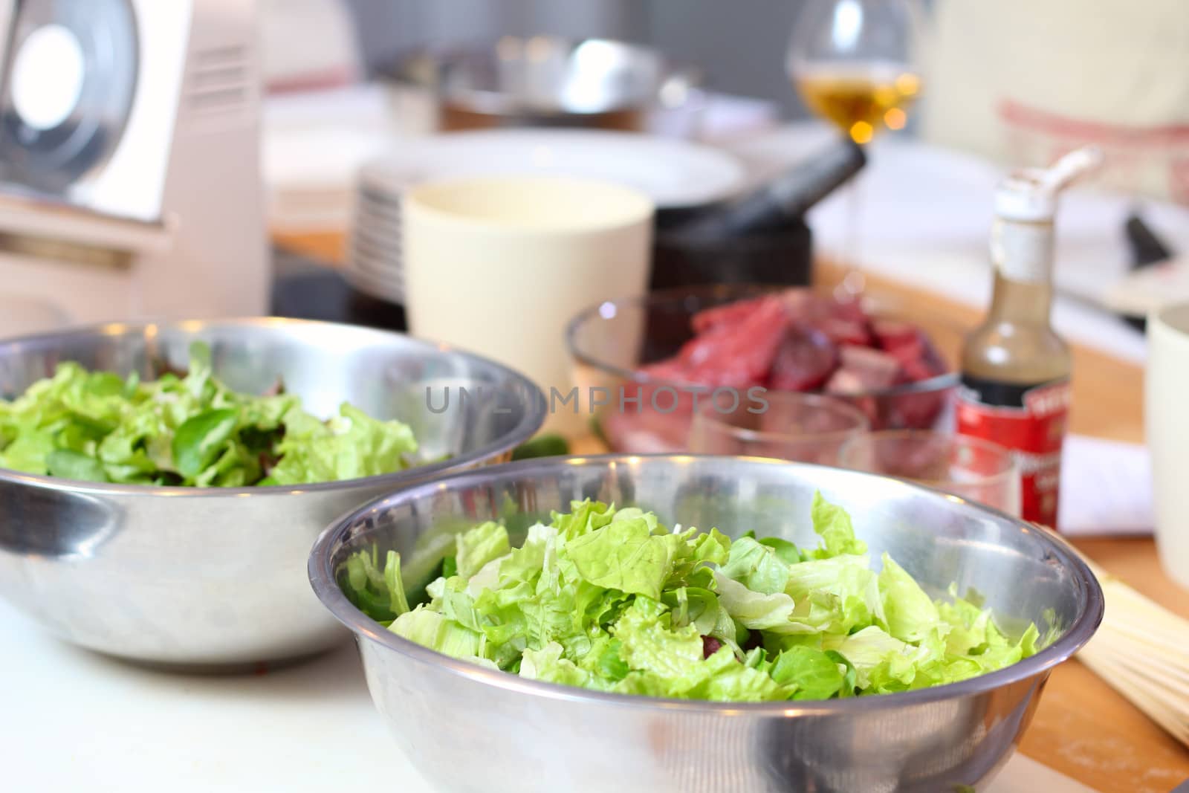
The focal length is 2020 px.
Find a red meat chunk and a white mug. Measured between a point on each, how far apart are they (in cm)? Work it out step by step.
Red meat chunk: pixel (737, 347), depth ≈ 102.1 cm
White mug: pixel (522, 267), depth ≈ 107.9 cm
Difference in the image plane ≈ 11.9 cm
Depth difference = 107.9 - 102.1 = 5.8 cm
Distance = √(difference in the image plane² + depth difference²) = √(11.9² + 5.8²) = 13.2 cm
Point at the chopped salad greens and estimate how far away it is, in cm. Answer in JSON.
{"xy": [687, 609], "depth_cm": 72.1}
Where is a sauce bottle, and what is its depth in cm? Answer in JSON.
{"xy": [1024, 337], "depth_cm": 91.9}
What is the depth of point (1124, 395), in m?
1.166
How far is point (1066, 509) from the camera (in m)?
0.971
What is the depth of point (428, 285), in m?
1.099
